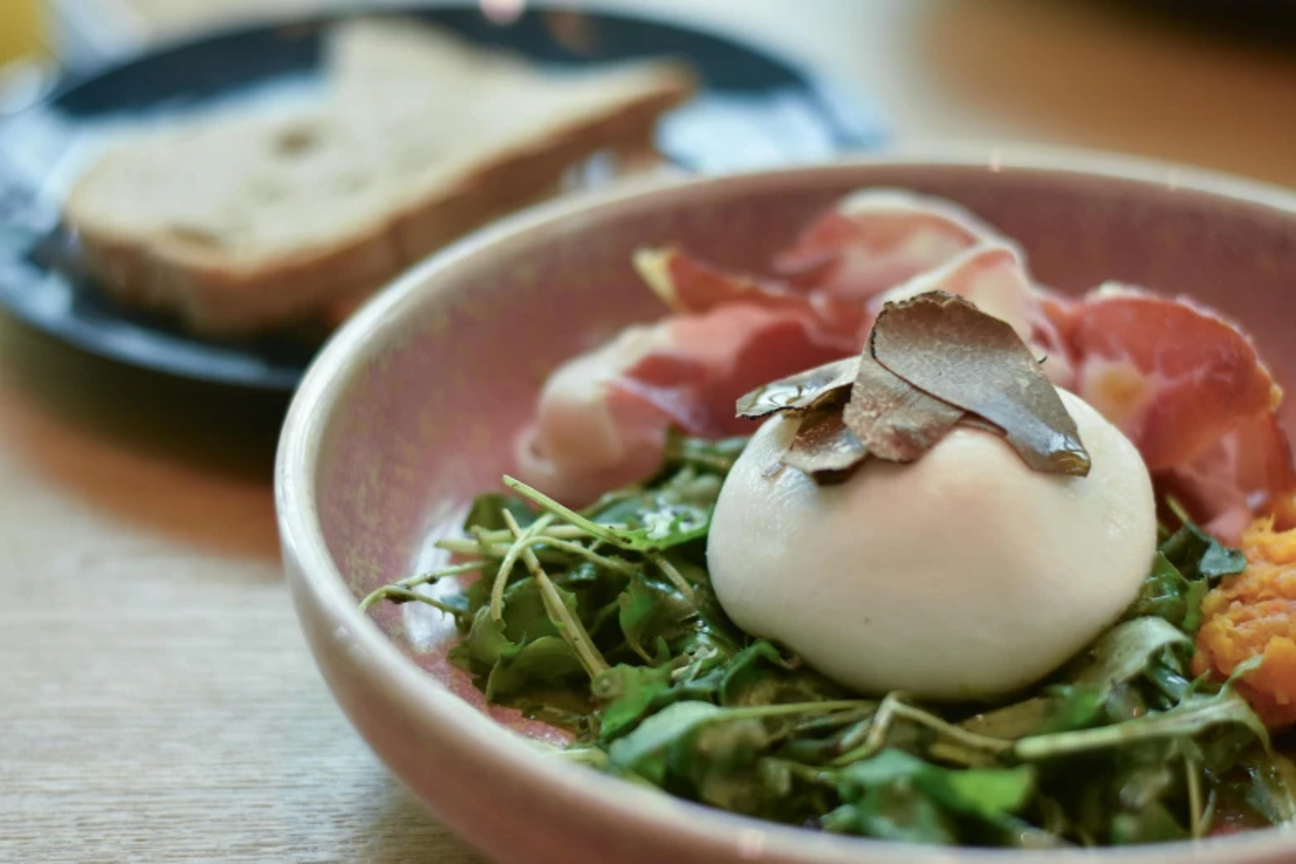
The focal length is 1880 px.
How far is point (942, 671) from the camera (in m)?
0.290
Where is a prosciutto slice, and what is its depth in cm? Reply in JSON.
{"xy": [717, 361], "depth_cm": 37.6}
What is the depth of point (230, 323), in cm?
45.5
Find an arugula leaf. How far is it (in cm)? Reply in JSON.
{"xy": [926, 798], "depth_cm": 26.6}
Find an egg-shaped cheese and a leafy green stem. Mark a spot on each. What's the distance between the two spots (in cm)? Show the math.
Egg-shaped cheese: at (936, 560), depth: about 28.8 cm
Leafy green stem: at (1139, 730), depth: about 27.2 cm
Offset across the image: about 3.6 cm
Depth offset = 28.8 - 27.2 = 1.6 cm
Distance = sqrt(offset across the image^2 + depth offset^2) = sqrt(3.6^2 + 1.6^2) = 3.9 cm
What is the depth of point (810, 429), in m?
0.304
